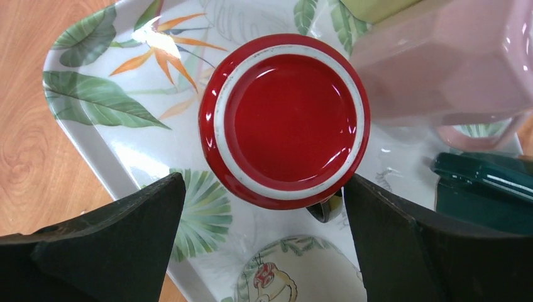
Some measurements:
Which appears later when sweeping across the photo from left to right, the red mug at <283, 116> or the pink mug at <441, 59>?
the pink mug
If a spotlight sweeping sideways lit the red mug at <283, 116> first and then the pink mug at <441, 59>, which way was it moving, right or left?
right
